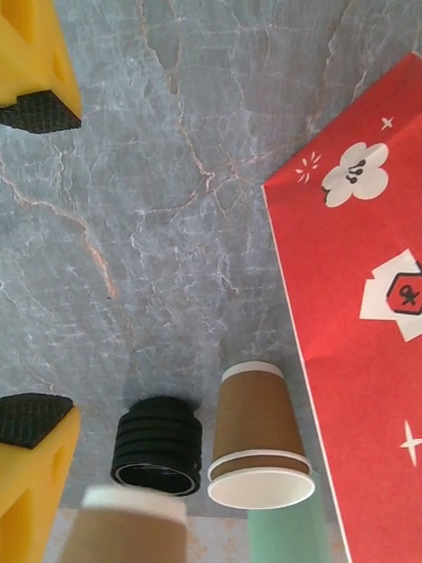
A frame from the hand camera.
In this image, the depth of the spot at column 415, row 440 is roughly 0.129 metres.
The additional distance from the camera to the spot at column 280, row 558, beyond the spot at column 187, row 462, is 0.104 metres.
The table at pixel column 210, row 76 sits 0.222 metres from the camera.
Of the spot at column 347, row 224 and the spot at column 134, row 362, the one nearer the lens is the spot at column 347, row 224.
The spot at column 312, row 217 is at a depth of 0.210 metres.
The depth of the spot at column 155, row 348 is 0.398 metres.
